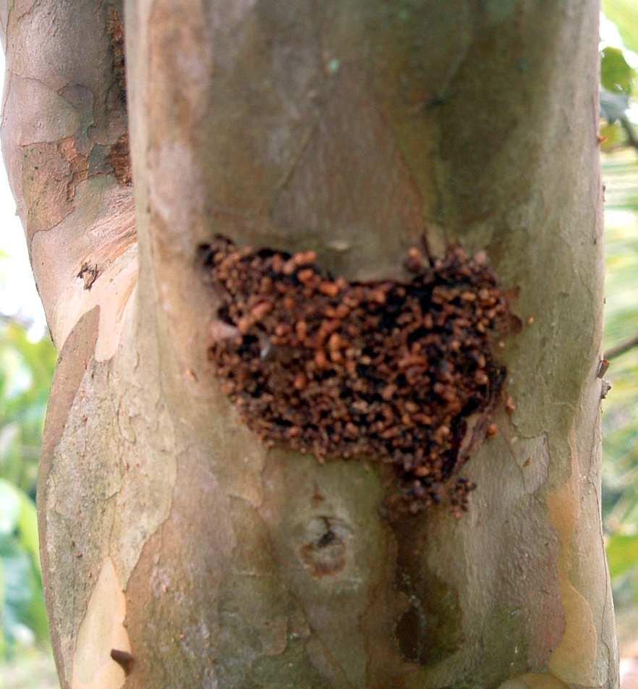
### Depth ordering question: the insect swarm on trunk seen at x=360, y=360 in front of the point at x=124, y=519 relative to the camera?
yes

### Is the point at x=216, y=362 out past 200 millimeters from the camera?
yes

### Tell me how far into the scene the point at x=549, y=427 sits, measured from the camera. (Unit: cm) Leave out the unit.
39.2

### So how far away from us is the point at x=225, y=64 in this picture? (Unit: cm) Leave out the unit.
33.3

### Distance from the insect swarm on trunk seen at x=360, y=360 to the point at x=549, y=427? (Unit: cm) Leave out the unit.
8.2

